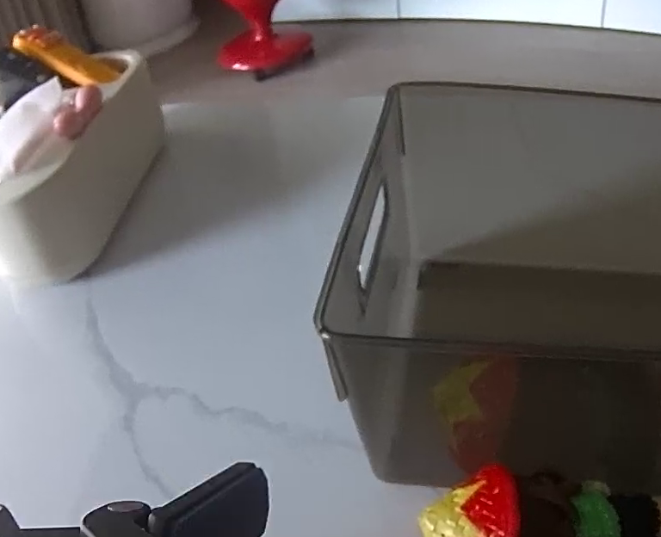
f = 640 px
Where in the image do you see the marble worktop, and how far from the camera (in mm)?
(139, 364), 530 millimetres

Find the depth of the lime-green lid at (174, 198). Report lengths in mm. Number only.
Not found

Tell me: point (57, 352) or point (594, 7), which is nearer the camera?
point (57, 352)

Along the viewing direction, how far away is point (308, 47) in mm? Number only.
1834

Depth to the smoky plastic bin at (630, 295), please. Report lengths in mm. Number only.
506

